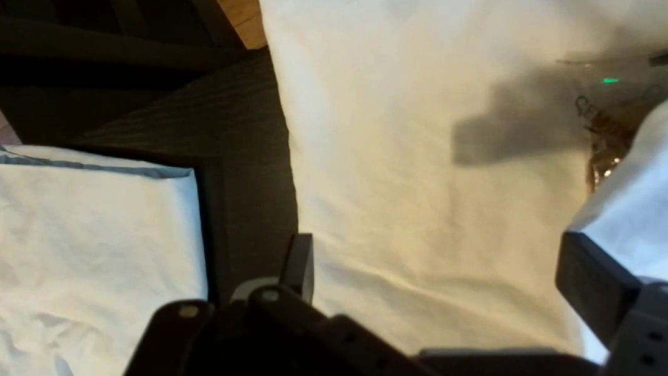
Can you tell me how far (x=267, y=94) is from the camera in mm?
265

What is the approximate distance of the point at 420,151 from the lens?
226mm

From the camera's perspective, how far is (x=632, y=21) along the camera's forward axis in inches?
6.73

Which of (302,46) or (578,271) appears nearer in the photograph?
(578,271)

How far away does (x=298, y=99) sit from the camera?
238mm

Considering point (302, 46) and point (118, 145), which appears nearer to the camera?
point (302, 46)

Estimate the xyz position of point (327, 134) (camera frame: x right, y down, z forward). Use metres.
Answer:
(-0.003, -0.028, 0.242)

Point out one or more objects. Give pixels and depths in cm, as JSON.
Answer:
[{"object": "package", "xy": [609, 143], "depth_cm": 18.2}, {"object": "smaller folded white cloth", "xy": [76, 239], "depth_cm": 34.2}]

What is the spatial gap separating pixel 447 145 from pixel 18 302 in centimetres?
36.4

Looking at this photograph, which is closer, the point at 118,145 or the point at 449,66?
the point at 449,66

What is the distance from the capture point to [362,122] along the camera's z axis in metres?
0.23

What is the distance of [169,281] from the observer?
1.054ft

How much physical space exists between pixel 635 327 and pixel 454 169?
135mm

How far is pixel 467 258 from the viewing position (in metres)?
0.23

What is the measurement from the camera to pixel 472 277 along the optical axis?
0.766ft

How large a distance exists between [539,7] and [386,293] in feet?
0.53

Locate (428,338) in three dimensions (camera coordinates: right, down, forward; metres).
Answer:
(0.052, 0.083, 0.250)

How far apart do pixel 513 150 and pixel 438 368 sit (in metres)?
0.14
